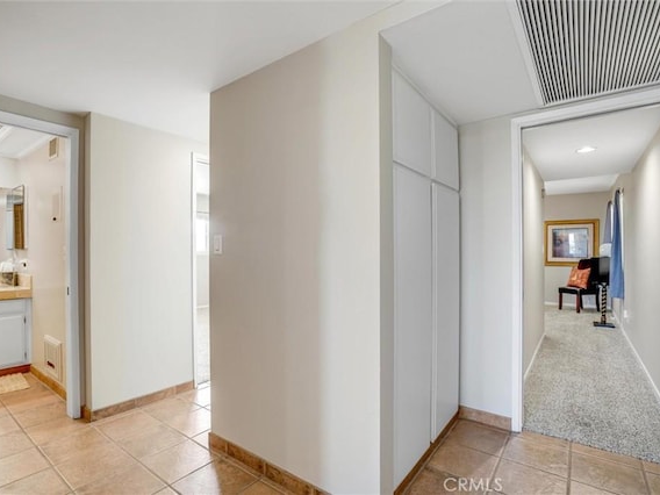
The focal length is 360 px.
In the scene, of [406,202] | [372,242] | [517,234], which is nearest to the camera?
[372,242]

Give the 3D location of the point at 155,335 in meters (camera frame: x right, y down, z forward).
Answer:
(-1.45, 0.72, 2.89)

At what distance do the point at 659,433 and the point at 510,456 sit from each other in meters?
1.13

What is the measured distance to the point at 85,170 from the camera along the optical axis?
2.59m

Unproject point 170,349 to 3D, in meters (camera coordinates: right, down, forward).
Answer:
(-1.37, 0.87, 3.00)

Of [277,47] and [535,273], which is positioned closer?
[277,47]

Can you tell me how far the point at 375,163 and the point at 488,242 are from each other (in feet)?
4.69

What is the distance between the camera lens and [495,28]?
5.07ft

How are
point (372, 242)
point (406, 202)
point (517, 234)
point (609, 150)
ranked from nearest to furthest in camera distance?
point (372, 242)
point (406, 202)
point (517, 234)
point (609, 150)

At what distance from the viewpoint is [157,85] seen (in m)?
2.14

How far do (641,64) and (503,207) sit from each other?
1000 mm

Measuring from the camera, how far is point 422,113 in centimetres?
208

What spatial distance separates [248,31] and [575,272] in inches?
298

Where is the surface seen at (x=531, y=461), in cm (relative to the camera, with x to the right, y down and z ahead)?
(117, 124, 211)

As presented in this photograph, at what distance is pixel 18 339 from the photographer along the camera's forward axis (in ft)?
11.4

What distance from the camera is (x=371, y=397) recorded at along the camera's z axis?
1.57 meters

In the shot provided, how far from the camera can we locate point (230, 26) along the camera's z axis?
160 centimetres

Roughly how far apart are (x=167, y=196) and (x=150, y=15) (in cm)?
170

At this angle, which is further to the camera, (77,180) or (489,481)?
(77,180)

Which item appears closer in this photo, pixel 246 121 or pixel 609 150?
pixel 246 121

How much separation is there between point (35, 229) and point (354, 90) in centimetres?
354

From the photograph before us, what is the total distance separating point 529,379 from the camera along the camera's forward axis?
11.2 feet

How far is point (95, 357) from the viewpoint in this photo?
2545 millimetres
